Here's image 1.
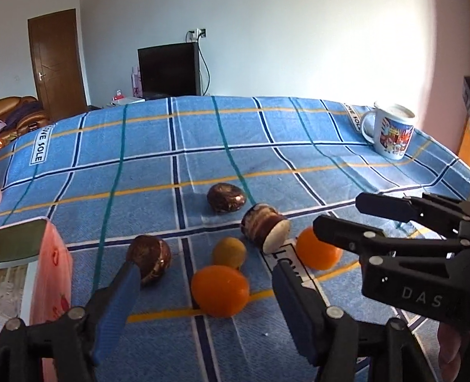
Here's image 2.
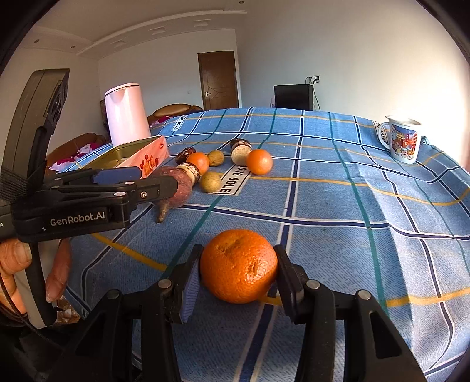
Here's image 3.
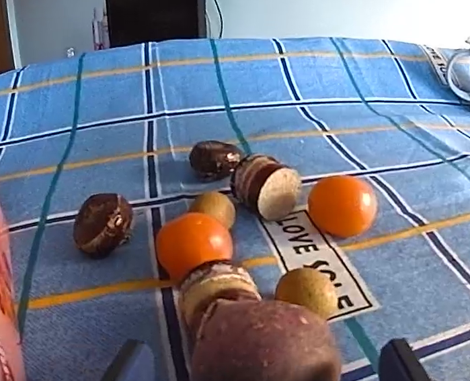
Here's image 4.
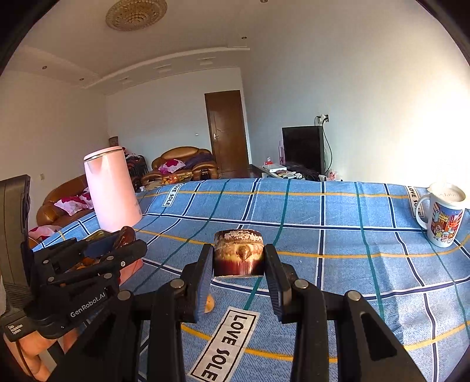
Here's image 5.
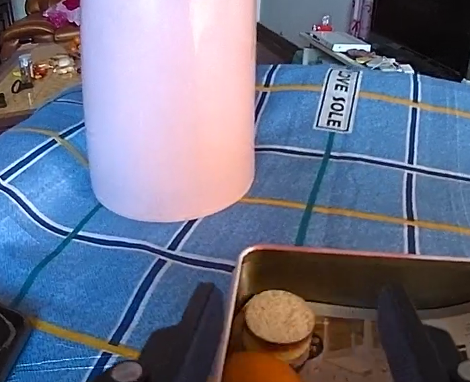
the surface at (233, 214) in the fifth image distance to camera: 11.9 inches.
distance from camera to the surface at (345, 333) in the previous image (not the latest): 1.8 inches.
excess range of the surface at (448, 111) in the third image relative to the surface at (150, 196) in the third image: 6.6 inches.
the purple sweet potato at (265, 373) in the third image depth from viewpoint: 4.2 inches.
